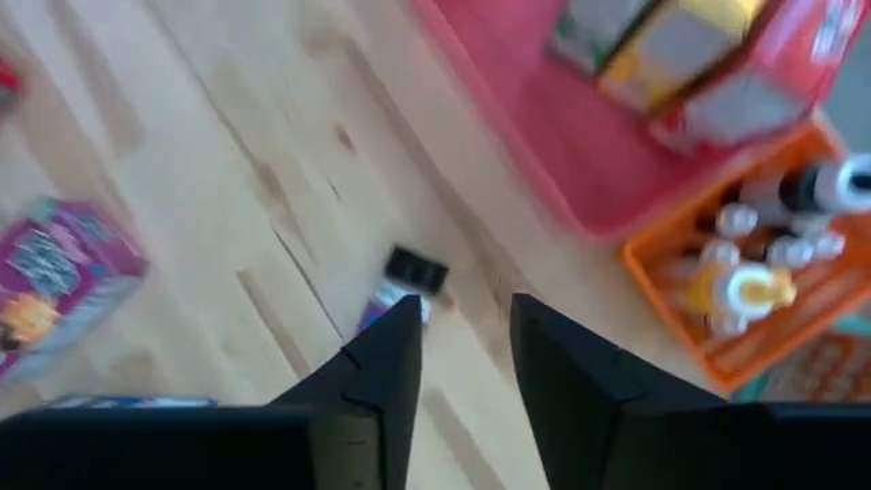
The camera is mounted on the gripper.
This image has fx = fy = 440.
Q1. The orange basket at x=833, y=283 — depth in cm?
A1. Close to 29.6 cm.

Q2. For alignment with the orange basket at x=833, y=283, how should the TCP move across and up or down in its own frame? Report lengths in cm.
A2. Move the gripper 25.9 cm right and 7.3 cm down.

